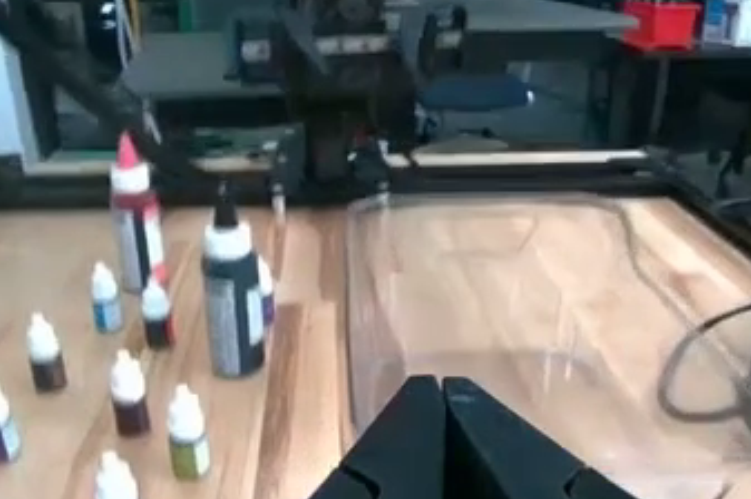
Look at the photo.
<question>Say right or left: which way should the small white-capped bottle @ (190, 453) move to be centred horizontally in this photo?</question>
<answer>right</answer>
<question>Will the fingertips stop short of the small white-capped bottle @ (190, 453) if the gripper is pushed forward 13 inches? Answer yes or no.</question>
<answer>No.</answer>
